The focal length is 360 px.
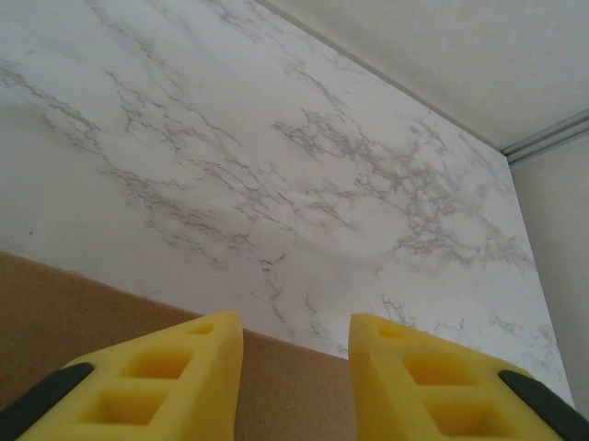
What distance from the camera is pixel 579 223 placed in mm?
646

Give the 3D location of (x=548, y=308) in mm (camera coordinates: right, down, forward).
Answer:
(465, 163, 648)

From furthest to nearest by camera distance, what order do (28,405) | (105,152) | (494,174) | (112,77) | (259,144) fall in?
(494,174), (259,144), (112,77), (105,152), (28,405)

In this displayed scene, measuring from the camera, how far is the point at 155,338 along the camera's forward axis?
0.246 ft

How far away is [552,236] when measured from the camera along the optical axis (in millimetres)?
676

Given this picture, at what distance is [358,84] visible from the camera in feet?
1.620

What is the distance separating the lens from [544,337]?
56.6cm

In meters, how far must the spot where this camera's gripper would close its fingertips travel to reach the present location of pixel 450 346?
0.038

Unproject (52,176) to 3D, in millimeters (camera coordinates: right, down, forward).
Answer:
(-160, -28, 237)

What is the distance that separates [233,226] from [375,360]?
0.246m

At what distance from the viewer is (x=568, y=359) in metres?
0.605

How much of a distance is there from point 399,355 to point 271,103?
1.142 feet

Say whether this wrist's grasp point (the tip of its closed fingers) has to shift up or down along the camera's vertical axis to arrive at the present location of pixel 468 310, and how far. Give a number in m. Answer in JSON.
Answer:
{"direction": "down", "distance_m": 0.091}

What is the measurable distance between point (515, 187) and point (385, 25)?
1.558 ft

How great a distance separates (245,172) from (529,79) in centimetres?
53.7

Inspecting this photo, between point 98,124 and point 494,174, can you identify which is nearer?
point 98,124

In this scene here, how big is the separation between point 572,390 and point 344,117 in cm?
58.9

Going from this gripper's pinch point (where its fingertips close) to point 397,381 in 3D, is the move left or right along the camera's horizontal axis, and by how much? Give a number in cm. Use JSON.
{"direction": "right", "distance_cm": 1.7}

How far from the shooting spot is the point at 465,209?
1.812 ft

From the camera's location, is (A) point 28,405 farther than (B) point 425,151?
No

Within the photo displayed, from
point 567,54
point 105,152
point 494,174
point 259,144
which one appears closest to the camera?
point 105,152

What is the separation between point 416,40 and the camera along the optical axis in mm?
520

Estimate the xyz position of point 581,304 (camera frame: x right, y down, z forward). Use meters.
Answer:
(0.496, 0.148, 0.614)

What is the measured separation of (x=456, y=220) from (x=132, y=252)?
1.462 feet

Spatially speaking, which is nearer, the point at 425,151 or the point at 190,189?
the point at 190,189

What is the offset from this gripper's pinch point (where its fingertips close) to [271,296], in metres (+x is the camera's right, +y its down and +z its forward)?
(-0.020, 0.036, 0.209)

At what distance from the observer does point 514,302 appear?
0.548 metres
